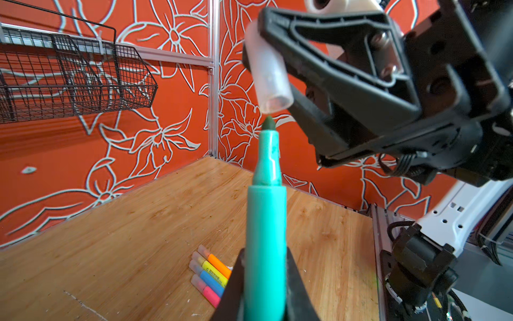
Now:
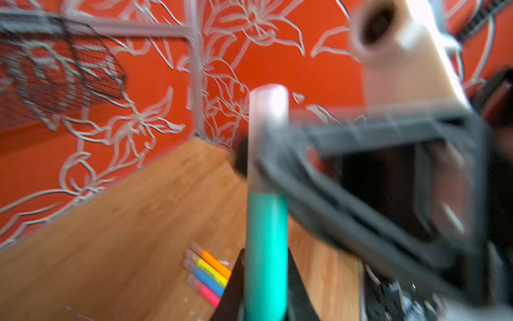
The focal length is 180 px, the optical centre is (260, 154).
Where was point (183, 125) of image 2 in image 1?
[199, 144]
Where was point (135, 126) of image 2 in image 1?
[156, 139]
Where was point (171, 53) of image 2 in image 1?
[193, 79]
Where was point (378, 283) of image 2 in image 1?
[400, 301]
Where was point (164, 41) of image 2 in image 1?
[189, 68]
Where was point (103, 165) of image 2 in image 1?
[124, 172]
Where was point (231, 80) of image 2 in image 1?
[245, 102]
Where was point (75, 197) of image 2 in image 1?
[96, 199]
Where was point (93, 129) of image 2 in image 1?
[121, 137]
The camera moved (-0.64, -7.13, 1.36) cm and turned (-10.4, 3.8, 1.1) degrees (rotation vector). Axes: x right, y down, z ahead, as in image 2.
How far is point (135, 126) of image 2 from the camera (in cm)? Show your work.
In image 1: (156, 139)
Lens distortion: small
With the camera's turn undone = (156, 139) rotated by (10.4, -3.8, -1.1) degrees = (135, 106)
Parallax in y = 106 - 126 = -20 px
Pixels from centre = 106 - 154 = -48 px
Depth = (focal length * move down - pixels from centre * move ahead) / parallax = (180 * (-7.13) - (-48) * 1.36) / (-20) = (-1283.4 - (-65.28)) / (-20) = -1218.12 / (-20) = 60.9 cm
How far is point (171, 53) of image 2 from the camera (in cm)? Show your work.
In image 1: (193, 79)
Lens distortion: small, but non-square pixels can throw off triangulation
Depth by eye ~ 63.4 cm
